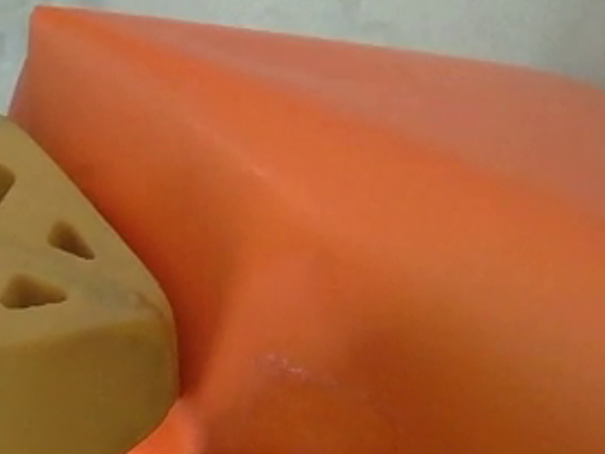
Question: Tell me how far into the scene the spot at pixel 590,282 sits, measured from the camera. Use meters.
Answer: 0.076 meters

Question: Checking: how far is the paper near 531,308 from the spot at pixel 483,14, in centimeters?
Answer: 18.5 centimeters

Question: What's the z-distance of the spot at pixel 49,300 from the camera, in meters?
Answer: 0.084 meters

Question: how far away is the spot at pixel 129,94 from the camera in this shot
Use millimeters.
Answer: 103 millimeters

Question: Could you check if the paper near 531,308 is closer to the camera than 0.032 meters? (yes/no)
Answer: no

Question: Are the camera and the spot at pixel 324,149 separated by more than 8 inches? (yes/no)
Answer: no

